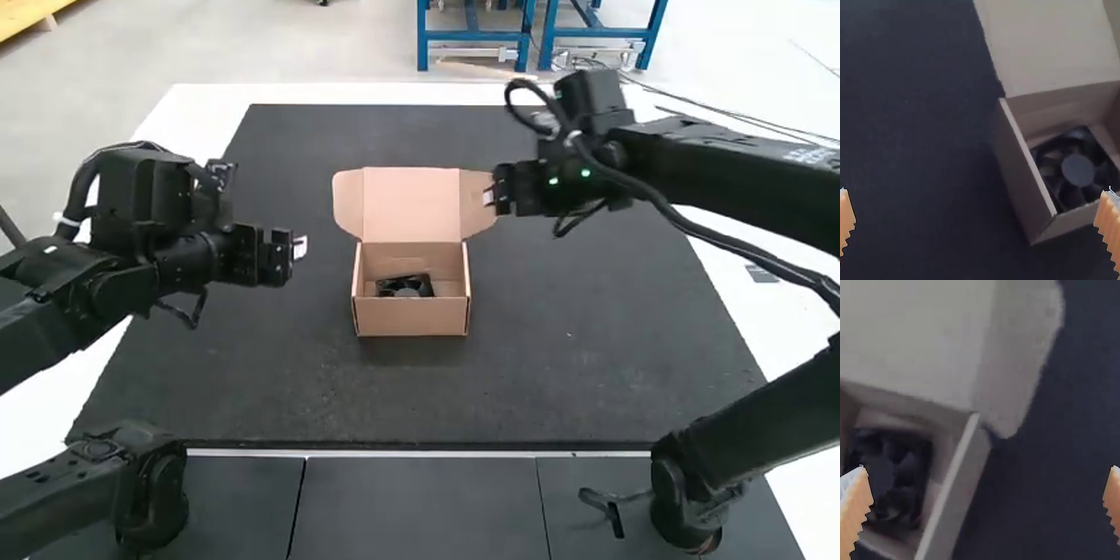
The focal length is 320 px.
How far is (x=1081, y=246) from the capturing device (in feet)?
1.065

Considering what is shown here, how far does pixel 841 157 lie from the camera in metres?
0.358

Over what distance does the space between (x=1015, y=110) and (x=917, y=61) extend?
7.63 inches

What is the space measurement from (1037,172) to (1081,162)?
9.5cm

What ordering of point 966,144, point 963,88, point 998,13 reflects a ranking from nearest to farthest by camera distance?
1. point 998,13
2. point 966,144
3. point 963,88

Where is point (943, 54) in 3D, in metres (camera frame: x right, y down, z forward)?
(-0.055, -0.128, 0.468)

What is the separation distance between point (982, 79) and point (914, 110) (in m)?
0.107

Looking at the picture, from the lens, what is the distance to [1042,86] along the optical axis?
12.79 inches

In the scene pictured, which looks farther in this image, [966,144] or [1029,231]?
[966,144]

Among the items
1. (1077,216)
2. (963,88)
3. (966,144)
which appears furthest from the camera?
(963,88)

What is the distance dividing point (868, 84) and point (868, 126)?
7.4 centimetres

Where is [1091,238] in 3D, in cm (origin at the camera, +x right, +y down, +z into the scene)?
(12.7, 11.2, 33.0)

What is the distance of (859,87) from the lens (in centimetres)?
42.0

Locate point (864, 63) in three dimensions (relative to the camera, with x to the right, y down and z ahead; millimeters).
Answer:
(-175, -117, 446)

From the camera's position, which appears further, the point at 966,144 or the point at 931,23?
the point at 931,23

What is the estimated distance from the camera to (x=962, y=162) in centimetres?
37.0

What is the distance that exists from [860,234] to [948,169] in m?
0.125

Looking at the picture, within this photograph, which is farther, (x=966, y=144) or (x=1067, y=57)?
(x=966, y=144)

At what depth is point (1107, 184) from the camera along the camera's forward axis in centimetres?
33.2

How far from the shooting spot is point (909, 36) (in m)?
0.487

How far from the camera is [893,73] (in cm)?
43.8

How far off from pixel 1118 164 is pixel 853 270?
0.345 metres

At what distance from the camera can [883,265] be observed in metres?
0.294
